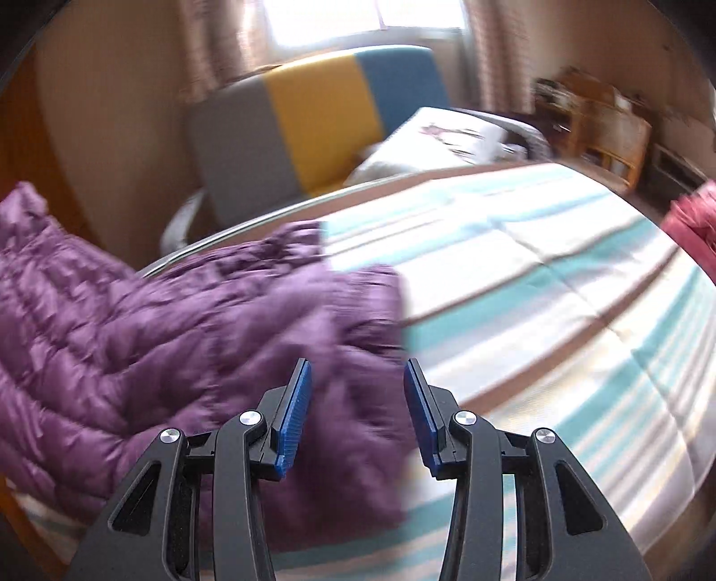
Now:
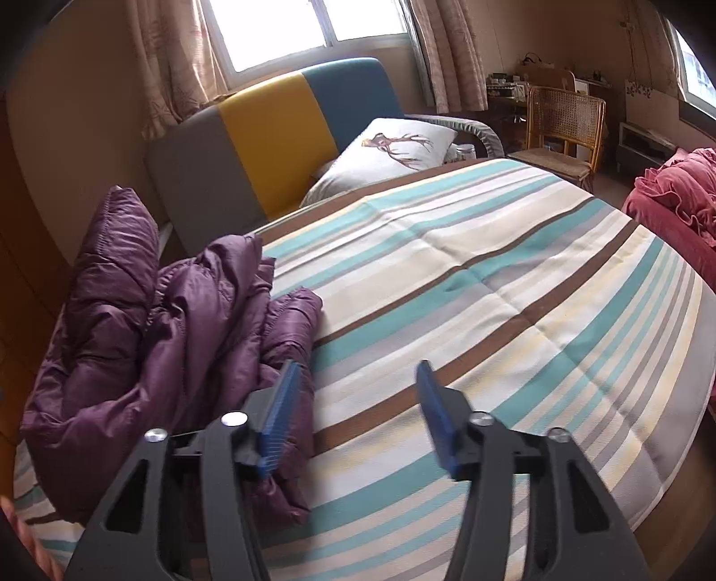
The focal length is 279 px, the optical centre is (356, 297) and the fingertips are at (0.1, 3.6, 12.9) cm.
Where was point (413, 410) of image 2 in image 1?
[516, 401]
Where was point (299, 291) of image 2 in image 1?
[377, 266]
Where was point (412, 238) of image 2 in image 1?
[490, 228]
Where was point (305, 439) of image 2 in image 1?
[405, 428]
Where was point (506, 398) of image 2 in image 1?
[591, 394]
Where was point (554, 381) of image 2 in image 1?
[626, 381]
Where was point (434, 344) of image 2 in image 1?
[527, 336]
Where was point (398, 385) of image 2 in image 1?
[499, 373]
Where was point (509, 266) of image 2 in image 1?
[582, 269]
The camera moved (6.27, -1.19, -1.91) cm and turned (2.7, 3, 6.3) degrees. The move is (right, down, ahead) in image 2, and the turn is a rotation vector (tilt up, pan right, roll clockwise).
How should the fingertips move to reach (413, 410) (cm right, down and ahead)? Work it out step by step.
In image 1: (516, 401)
Lens distortion: too large to triangulate
Depth ~ 16.9 cm
Right of the camera ~ 3.7 cm
Down from the camera ~ 7.4 cm
From the fingertips = (right, down, depth) - fingertips = (3.7, 7.4, 16.9) - (0.1, 3.6, 12.9) = (3.6, 3.8, 4.0) cm
Is that point where the fingertips would close? no
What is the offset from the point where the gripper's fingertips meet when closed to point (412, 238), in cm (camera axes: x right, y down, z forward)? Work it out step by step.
In image 1: (490, 228)
Lens distortion: too large to triangulate
Depth ~ 31.3 cm
Right of the camera ~ 6.4 cm
Down from the camera ~ -6.8 cm
From the fingertips = (right, down, depth) - fingertips = (6.4, -6.8, 31.3) - (0.1, 3.6, 12.9) = (6.3, -10.4, 18.4) cm
Is that point where the fingertips would close? no
